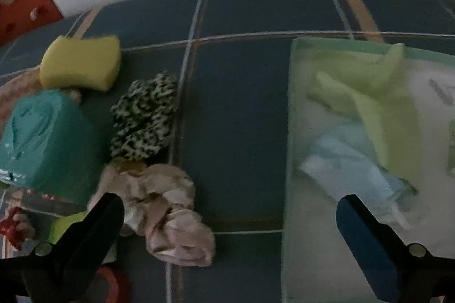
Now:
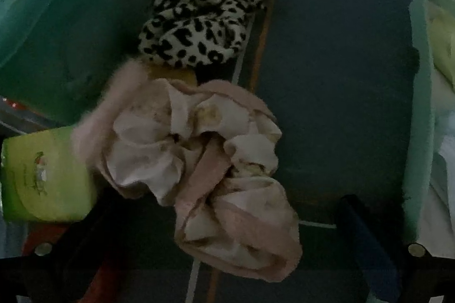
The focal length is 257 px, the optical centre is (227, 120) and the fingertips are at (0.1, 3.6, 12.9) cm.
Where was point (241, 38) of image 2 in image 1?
[163, 137]
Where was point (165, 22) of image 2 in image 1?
[121, 138]
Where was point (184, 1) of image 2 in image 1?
[129, 121]
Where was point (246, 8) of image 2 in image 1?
[167, 113]
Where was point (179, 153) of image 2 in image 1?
[140, 206]
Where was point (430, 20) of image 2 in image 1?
[311, 63]
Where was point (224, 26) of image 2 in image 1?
[153, 132]
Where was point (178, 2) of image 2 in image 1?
[126, 123]
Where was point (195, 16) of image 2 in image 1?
[136, 131]
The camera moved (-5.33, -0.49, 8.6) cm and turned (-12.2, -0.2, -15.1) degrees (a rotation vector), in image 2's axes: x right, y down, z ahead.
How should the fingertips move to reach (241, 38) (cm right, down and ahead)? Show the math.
Same point in image 1: (163, 137)
Lens distortion: small
Corrected for the turn = (163, 137) rotated by (12.2, 0.2, 15.1) degrees = (168, 65)
Disparity in x = 168 − 241 = -73 px
Pixels from centre = 168 − 227 = -59 px
Depth = (focal length × move right − pixels from centre × move ahead) ÷ disparity = (257 × (-5.33) − (-59) × 8.6) ÷ (-73) = (-1369.81 − (-507.4)) ÷ (-73) = -862.41 ÷ (-73) = 11.8 cm
Right of the camera = (x − centre x) × depth ÷ focal length = (241 − 227) × 11.8 ÷ 257 = 0.6 cm
Down from the camera = (y − centre y) × depth ÷ focal length = (38 − 120) × 11.8 ÷ 257 = -3.8 cm
Offset = (right, down, depth) − fingertips = (0.6, -3.8, 11.8) − (0.1, 3.6, 12.9) = (0.5, -7.4, -1.1) cm
Would the fingertips close on that exact spot? no
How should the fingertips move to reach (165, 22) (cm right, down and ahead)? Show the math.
Same point in image 1: (121, 138)
Lens distortion: too large to triangulate
Estimated depth ≈ 10.9 cm
Right of the camera ≈ -2.8 cm
Down from the camera ≈ -4.5 cm
Offset = (right, down, depth) − fingertips = (-2.8, -4.5, 10.9) − (0.1, 3.6, 12.9) = (-2.9, -8.1, -2.0) cm
Would the fingertips close on that exact spot? no
